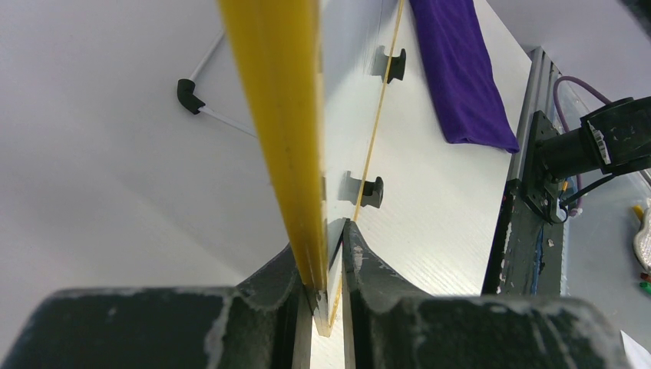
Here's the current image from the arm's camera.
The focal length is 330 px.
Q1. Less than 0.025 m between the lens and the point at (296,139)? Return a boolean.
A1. false

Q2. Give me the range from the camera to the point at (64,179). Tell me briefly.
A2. 0.181 m, roughly.

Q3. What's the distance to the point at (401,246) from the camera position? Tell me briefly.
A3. Approximately 0.299 m.

